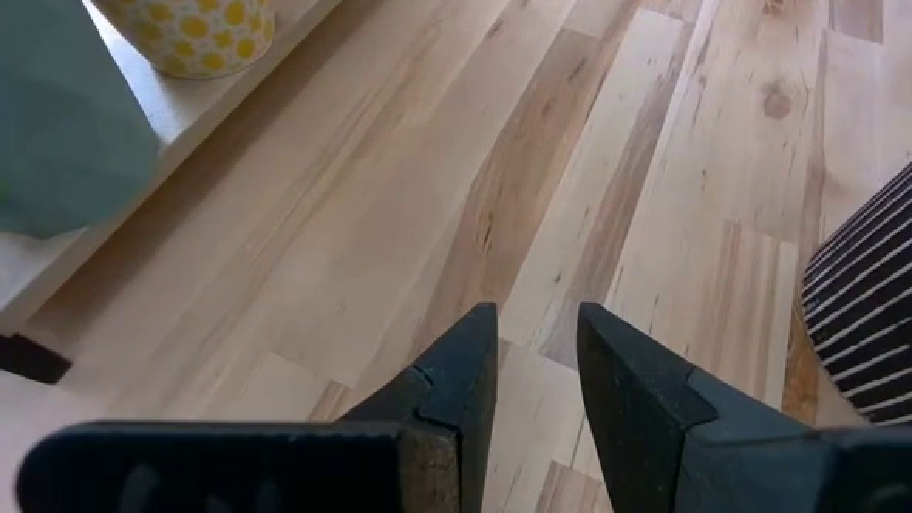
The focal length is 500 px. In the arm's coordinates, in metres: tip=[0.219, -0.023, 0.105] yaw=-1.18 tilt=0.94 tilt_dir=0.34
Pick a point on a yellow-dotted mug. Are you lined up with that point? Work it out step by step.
Yellow-dotted mug: at (183, 3)
Spot straight below the gripper: (503, 444)
Offset right in the image ≈ -0.139 m
Offset up in the image ≈ 0.148 m
Image right, in the arm's axes = (cos(yaw), sin(yaw)) = (cos(-1.18), sin(-1.18)) = (0.381, -0.925)
Image up, in the arm's axes = (-sin(yaw), cos(yaw)) = (0.925, 0.381)
Move = offset right × image right + offset up × image up = -0.139 × (0.381, -0.925) + 0.148 × (0.925, 0.381) = (0.084, 0.185) m
Goal = tip + move = (0.219, -0.023) + (0.084, 0.185) = (0.303, 0.162) m
Length of the move = √(0.084² + 0.185²) = 0.203 m
Lined up (within 0.02 m)? 0.203 ≥ 0.02, so no
